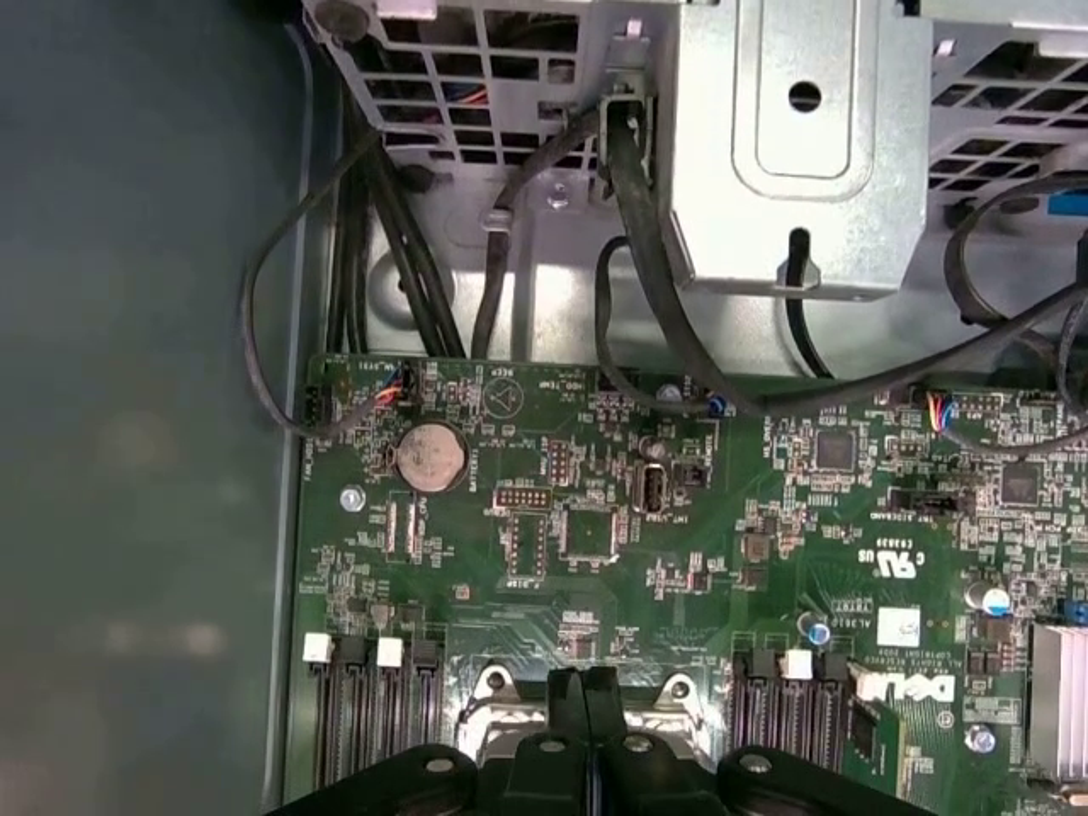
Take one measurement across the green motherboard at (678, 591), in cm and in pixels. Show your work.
Real size ≈ 23.7 cm
Opposite edges: (297, 576), (1066, 608)
Size in pixels = √((1066 − 297)² + (608 − 576)²) = 770 px
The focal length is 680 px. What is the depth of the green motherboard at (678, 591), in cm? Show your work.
Depth = focal length × real size / size in pixels = 680 × 23.7 / 770 = 20.9 cm
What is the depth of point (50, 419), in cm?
10.3
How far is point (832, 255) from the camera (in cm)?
12.5
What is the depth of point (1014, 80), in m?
0.149
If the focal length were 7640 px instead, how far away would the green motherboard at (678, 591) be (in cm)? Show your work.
Depth = focal length × real size / size in pixels = 7640 × 23.7 / 770 = 235.2 cm
